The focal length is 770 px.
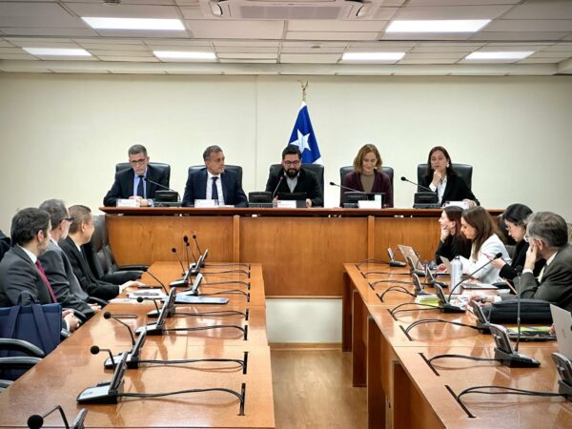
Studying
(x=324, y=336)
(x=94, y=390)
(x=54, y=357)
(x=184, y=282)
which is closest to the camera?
(x=94, y=390)

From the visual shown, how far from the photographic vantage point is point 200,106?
35.2ft

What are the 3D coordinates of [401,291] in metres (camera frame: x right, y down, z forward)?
(0.69, 0.46, 4.61)

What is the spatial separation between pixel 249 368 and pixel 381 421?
5.51 feet

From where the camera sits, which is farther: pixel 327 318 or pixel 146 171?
pixel 146 171

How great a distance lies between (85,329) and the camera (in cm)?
346

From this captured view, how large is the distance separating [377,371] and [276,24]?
429cm

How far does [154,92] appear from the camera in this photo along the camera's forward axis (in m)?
10.7

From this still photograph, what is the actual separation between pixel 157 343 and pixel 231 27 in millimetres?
5128

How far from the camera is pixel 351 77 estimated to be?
10.7 meters

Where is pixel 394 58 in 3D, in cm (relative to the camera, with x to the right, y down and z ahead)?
(133, -192, 951)

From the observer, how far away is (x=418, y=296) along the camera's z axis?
429 cm

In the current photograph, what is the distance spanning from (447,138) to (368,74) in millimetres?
1455

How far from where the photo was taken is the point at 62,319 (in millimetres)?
3850

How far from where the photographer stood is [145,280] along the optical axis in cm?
491

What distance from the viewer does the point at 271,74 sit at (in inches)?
418

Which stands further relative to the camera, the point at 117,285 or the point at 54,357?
the point at 117,285

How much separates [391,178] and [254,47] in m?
2.31

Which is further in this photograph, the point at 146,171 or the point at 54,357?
the point at 146,171

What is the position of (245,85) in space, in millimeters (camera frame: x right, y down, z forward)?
(-560, -1785, 10680)

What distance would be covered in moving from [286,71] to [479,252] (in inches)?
213

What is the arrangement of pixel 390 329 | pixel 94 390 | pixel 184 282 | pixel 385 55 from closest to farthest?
pixel 94 390
pixel 390 329
pixel 184 282
pixel 385 55

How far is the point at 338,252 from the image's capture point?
6.01m
